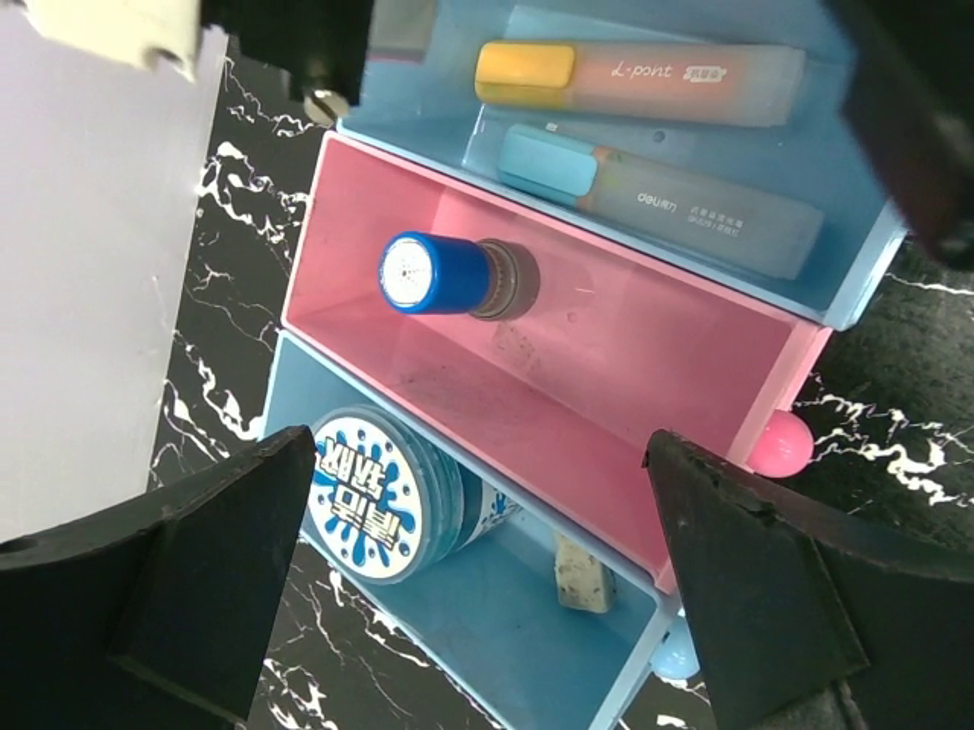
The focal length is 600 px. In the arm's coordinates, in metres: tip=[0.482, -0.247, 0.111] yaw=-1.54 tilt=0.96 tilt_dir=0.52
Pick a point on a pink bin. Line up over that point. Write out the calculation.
Pink bin: pixel (630, 349)
Where the gripper would land: (623, 410)
Gap right in the image ~ 0.003 m
Gap up in the image ~ 0.024 m
Image right, in the arm's axes = (cos(yaw), sin(yaw)) = (cos(-1.54), sin(-1.54)) = (0.031, -1.000)
Image up, in the arm's axes = (-sin(yaw), cos(yaw)) = (1.000, 0.031)
Move = gap right * image right + gap up * image up = 0.003 * (0.031, -1.000) + 0.024 * (1.000, 0.031) = (0.024, -0.002) m
Goal = tip + move = (0.482, -0.247) + (0.024, -0.002) = (0.506, -0.249) m
Distance to move = sqrt(0.024**2 + (-0.002)**2) = 0.024 m
Lined up already (within 0.02 m)? 0.024 >= 0.02, so no
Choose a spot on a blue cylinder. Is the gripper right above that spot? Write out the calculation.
Blue cylinder: pixel (431, 274)
Where the gripper would land: (623, 410)
Gap right in the image ~ -0.042 m
Gap up in the image ~ 0.048 m
Image right, in the arm's axes = (cos(yaw), sin(yaw)) = (cos(-1.54), sin(-1.54)) = (0.031, -1.000)
Image up, in the arm's axes = (-sin(yaw), cos(yaw)) = (1.000, 0.031)
Move = gap right * image right + gap up * image up = -0.042 * (0.031, -1.000) + 0.048 * (1.000, 0.031) = (0.047, 0.043) m
Goal = tip + move = (0.482, -0.247) + (0.047, 0.043) = (0.529, -0.204) m
Distance to move = sqrt(0.047**2 + 0.043**2) = 0.064 m
Lined up (within 0.02 m)? 0.064 >= 0.02, so no
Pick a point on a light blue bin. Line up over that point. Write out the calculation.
Light blue bin: pixel (420, 113)
Where the gripper would land: (623, 410)
Gap right in the image ~ -0.069 m
Gap up in the image ~ 0.113 m
Image right, in the arm's axes = (cos(yaw), sin(yaw)) = (cos(-1.54), sin(-1.54)) = (0.031, -1.000)
Image up, in the arm's axes = (-sin(yaw), cos(yaw)) = (1.000, 0.031)
Move = gap right * image right + gap up * image up = -0.069 * (0.031, -1.000) + 0.113 * (1.000, 0.031) = (0.111, 0.073) m
Goal = tip + move = (0.482, -0.247) + (0.111, 0.073) = (0.593, -0.174) m
Distance to move = sqrt(0.111**2 + 0.073**2) = 0.133 m
Lined up already (within 0.02 m)? 0.133 >= 0.02, so no
